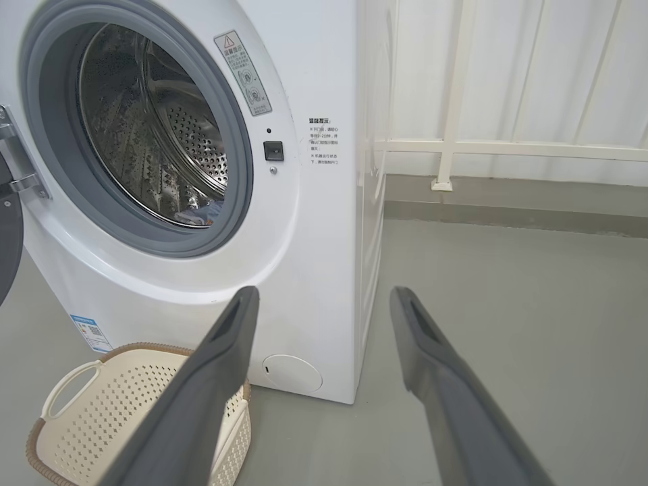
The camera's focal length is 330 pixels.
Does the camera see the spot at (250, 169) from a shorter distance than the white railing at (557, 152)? Yes.
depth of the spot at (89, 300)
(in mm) 567 mm.
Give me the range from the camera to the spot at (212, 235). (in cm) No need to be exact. 43 cm.
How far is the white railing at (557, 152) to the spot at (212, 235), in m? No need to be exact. 1.06 m.
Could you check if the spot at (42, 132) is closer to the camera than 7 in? No.
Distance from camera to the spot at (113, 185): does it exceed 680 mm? No.
